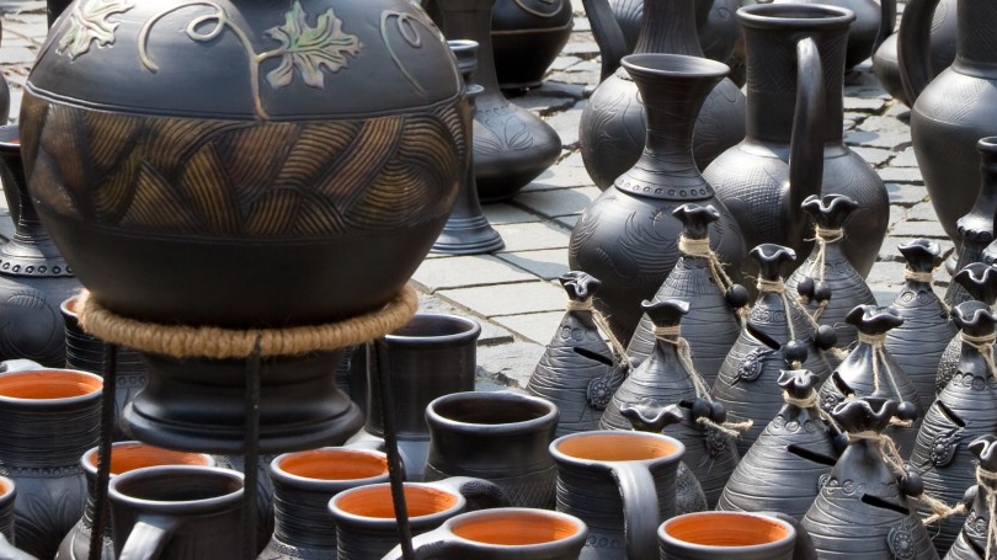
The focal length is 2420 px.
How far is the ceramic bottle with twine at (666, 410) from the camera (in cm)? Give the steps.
Endpoints: (647, 302), (711, 506)
Physical span ≈ 32.2 cm
Apparent span = √((711 - 647)² + (506 - 302)²) = 214 px
Depth = focal length × physical span / apparent span = 2420 × 32.2 / 214 = 364.1 cm
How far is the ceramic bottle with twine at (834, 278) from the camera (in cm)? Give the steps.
Endpoints: (816, 194), (843, 348)
Physical span ≈ 25.8 cm
Apparent span = √((843 - 816)² + (348 - 194)²) = 156 px
Depth = focal length × physical span / apparent span = 2420 × 25.8 / 156 = 400.2 cm
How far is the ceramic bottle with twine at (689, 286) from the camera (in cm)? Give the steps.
Endpoints: (691, 202), (635, 364)
Physical span ≈ 28.0 cm
Apparent span = √((691 - 635)² + (364 - 202)²) = 171 px
Depth = focal length × physical span / apparent span = 2420 × 28.0 / 171 = 396.3 cm
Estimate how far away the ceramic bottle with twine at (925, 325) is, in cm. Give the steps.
Endpoints: (936, 247), (917, 406)
Physical span ≈ 26.2 cm
Apparent span = √((936 - 917)² + (406 - 247)²) = 160 px
Depth = focal length × physical span / apparent span = 2420 × 26.2 / 160 = 396.3 cm
